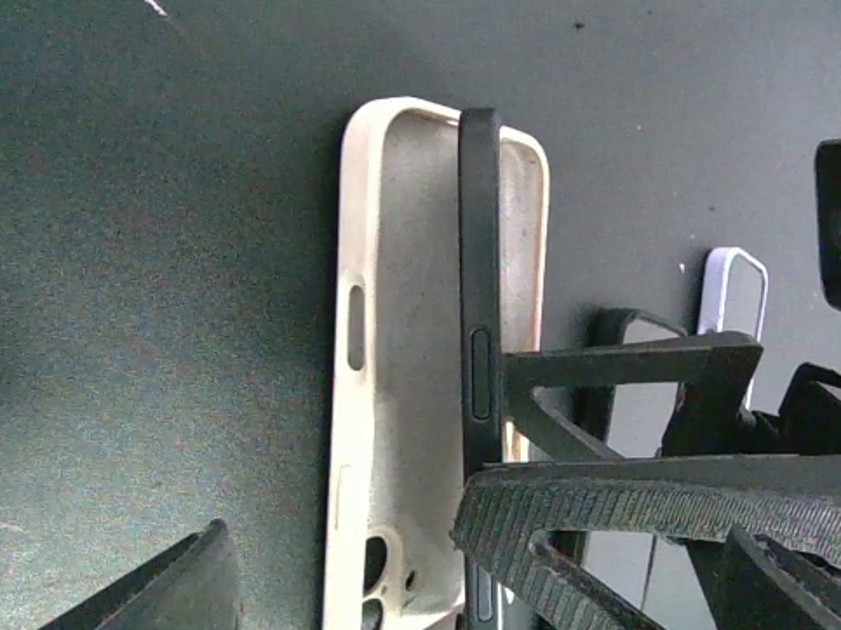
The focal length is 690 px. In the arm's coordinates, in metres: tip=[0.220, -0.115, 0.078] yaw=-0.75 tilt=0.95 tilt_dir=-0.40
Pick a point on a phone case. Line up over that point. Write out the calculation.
Phone case: pixel (396, 467)
Where the gripper would land: (202, 462)
Error right in the picture ≈ 0.055 m
Error up in the picture ≈ -0.017 m
Picture right, in the arm's axes = (cos(yaw), sin(yaw)) = (cos(-0.75), sin(-0.75)) = (0.732, -0.682)
Picture up, in the arm's axes = (-sin(yaw), cos(yaw)) = (0.682, 0.732)
Move = error right * picture right + error up * picture up = 0.055 * (0.732, -0.682) + (-0.017) * (0.682, 0.732) = (0.029, -0.050) m
Target = tip + move = (0.220, -0.115) + (0.029, -0.050) = (0.249, -0.165) m
Distance to move = sqrt(0.029^2 + (-0.050)^2) = 0.058 m
Lined up before the move (within 0.02 m)? 0.058 >= 0.02, so no
